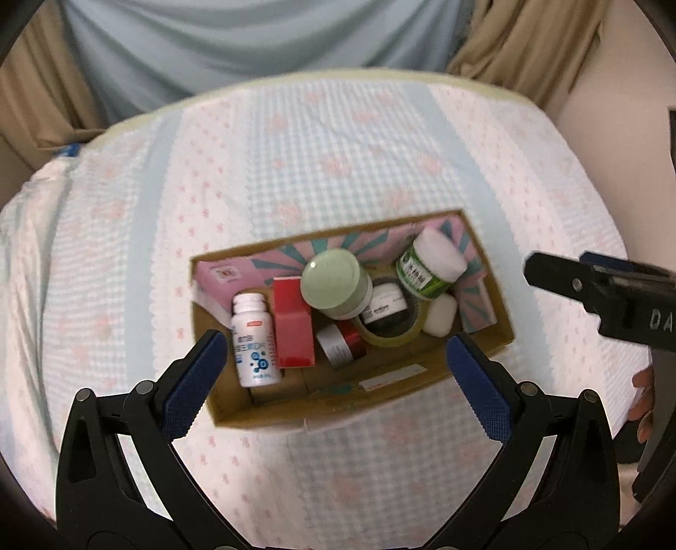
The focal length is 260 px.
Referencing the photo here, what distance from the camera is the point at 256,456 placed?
0.23 metres

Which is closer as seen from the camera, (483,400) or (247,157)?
(483,400)

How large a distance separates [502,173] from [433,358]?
38.9 cm

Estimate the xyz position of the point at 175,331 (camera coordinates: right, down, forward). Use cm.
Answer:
(-21.3, 8.9, 28.7)

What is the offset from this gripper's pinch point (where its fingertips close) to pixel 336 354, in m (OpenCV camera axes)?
(-0.001, 0.059, 0.126)

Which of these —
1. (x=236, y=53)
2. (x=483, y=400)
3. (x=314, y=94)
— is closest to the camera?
(x=483, y=400)

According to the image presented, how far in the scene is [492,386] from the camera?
6.9cm

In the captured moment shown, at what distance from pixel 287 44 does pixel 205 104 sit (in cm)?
35.6

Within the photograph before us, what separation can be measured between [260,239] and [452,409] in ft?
1.10

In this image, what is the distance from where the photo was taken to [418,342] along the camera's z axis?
298 mm

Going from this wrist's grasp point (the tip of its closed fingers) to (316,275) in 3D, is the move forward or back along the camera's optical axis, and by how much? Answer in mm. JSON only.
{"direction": "forward", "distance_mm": 133}

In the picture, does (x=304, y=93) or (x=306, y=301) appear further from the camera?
(x=304, y=93)

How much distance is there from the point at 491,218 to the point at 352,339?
307mm

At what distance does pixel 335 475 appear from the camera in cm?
23.1

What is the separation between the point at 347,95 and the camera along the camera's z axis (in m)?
0.47

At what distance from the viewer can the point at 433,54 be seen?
2.140ft

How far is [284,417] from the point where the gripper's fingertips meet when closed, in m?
0.12

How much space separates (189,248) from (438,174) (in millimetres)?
409

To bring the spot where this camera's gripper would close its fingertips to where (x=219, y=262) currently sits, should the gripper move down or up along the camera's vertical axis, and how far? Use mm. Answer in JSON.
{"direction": "up", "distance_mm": 36}

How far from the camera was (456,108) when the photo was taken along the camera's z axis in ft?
1.58

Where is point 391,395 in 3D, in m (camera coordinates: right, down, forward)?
(0.045, 0.112, 0.198)

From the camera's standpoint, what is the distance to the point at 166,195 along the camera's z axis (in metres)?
0.36

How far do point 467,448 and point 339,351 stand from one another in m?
0.23

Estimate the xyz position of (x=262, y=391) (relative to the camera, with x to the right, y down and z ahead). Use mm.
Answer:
(-88, 149, 270)

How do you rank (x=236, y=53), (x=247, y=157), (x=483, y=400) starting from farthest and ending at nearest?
(x=236, y=53), (x=247, y=157), (x=483, y=400)

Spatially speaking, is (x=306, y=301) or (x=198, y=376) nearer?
(x=198, y=376)

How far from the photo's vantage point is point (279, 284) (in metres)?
0.28
